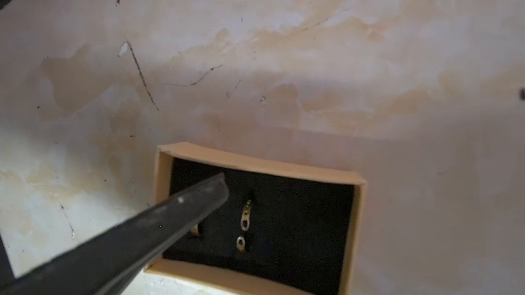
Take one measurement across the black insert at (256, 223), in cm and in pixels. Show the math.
Physical size ≈ 3.9 cm
Edge pixels: (249, 273), (264, 173)
Size in the image = √((264 − 249)² + (273 − 173)²) = 101 px
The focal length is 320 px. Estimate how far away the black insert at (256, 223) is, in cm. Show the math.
Depth = focal length × physical size ÷ size in the image = 320 × 3.9 ÷ 101 = 12.4 cm
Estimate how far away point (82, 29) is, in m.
0.16
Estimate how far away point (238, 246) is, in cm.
12.9
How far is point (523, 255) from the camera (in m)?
0.12
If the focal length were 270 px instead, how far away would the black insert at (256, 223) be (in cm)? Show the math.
Depth = focal length × physical size ÷ size in the image = 270 × 3.9 ÷ 101 = 10.4 cm
